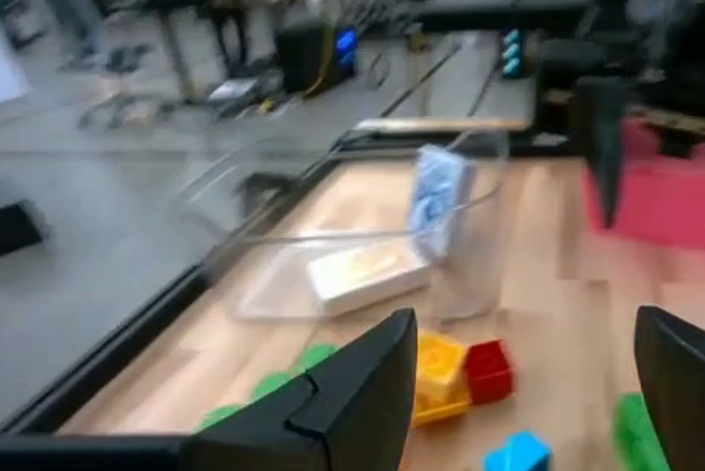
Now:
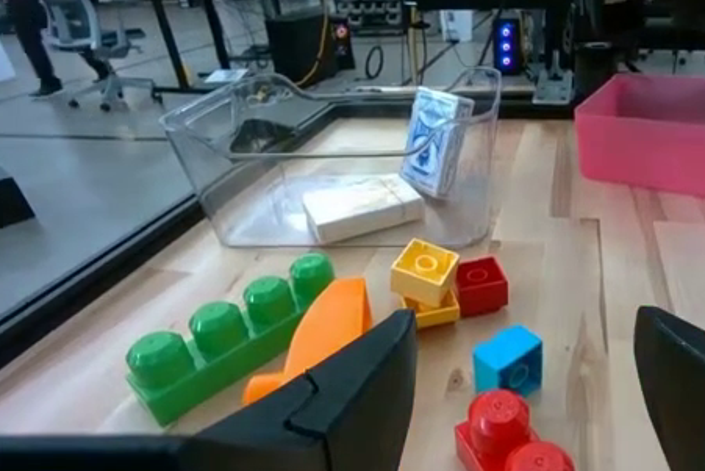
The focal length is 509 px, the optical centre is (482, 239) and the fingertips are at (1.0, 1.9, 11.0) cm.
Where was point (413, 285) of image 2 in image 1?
[422, 383]
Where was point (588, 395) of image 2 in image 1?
out of view
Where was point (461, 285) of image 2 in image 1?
[470, 374]
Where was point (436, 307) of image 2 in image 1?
[445, 403]
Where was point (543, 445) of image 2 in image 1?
out of view
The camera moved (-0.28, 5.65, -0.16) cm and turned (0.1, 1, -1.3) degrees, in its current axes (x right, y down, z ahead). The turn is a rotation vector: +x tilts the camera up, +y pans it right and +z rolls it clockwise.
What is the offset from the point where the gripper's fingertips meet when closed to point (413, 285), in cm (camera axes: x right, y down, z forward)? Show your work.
Same point in image 1: (422, 383)
Lens distortion: small
With the camera's turn undone = (422, 383) rotated by (-0.1, -1, 1.3) degrees = (410, 383)
Parallax in y = 383 − 285 = 98 px
Pixels from centre = 383 − 239 = 144 px
Depth = (focal length × move down − pixels from centre × move ahead) / parallax = (509 × 5.65 − 144 × (-0.16)) / 98 = (2875.85 − (-23.04)) / 98 = 2898.89 / 98 = 29.6 cm
Right of the camera = (x − centre x) × depth / focal length = (413 − 482) × 29.6 / 509 = -4.0 cm
Down from the camera = (y − centre y) × depth / focal length = (285 − 239) × 29.6 / 509 = 2.7 cm
From the fingertips = (right, down, depth) − fingertips = (-4.0, 2.7, 29.6) − (1.0, 1.9, 11.0) = (-5.0, 0.8, 18.6) cm
Between the fingers? no
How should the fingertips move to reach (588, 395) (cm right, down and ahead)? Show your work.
Same point in image 1: out of view, so can't triangulate
Estimated depth ≈ 26.4 cm
Right of the camera = (x − centre x) × depth / focal length = (588 − 482) × 26.4 / 509 = 5.5 cm
Down from the camera = (y − centre y) × depth / focal length = (395 − 239) × 26.4 / 509 = 8.1 cm
From the fingertips = (right, down, depth) − fingertips = (5.5, 8.1, 26.4) − (1.0, 1.9, 11.0) = (4.5, 6.2, 15.4) cm
Between the fingers? no
